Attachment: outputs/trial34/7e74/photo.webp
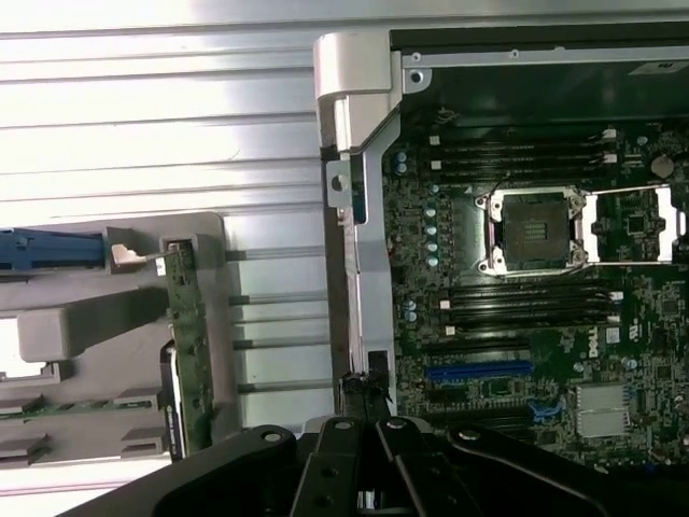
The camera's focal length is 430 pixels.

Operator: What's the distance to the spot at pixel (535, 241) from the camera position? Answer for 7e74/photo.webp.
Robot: 36.3 cm
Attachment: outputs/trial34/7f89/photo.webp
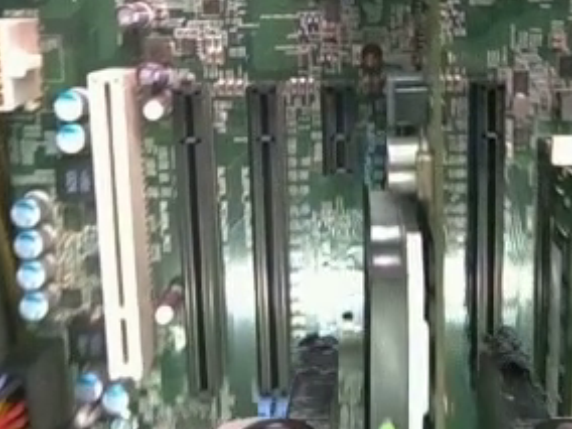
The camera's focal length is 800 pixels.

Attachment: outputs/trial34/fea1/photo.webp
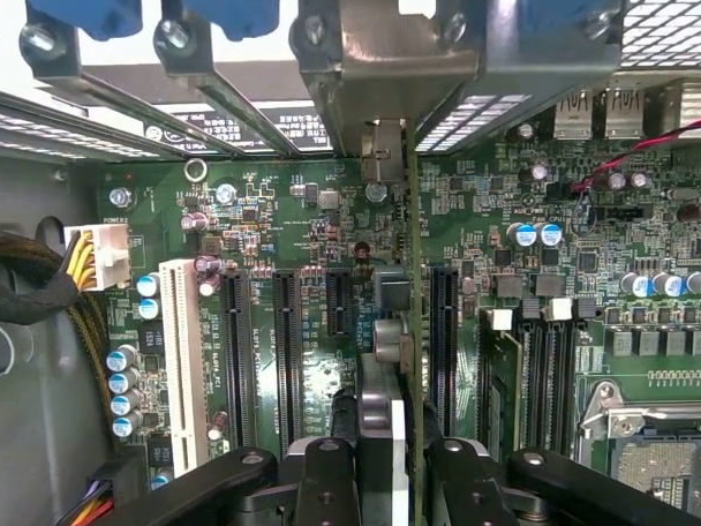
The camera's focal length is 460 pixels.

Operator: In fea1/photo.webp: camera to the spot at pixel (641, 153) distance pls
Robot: 17.2 cm
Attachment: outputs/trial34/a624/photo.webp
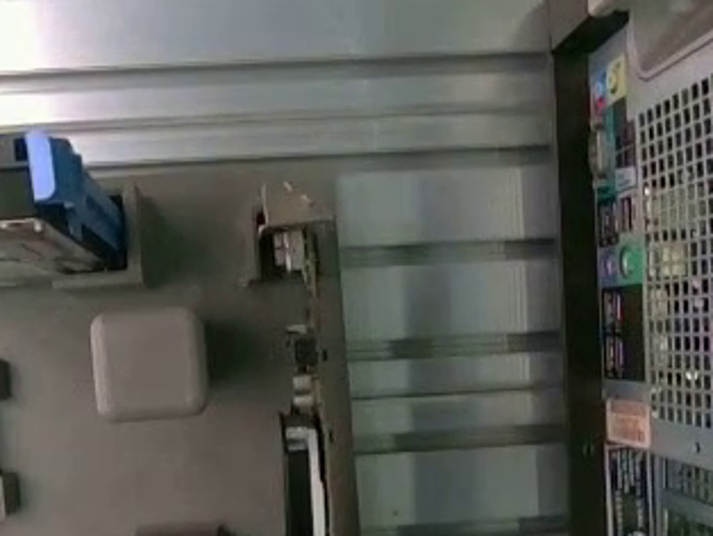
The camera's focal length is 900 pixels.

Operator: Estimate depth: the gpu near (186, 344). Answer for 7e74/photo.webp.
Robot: 30.8 cm
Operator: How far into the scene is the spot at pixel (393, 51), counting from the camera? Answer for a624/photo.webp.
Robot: 39.2 cm
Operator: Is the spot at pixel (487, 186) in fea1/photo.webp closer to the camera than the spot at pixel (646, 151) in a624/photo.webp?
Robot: Yes
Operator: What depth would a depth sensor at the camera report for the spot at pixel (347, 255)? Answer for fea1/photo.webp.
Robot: 17.9 cm
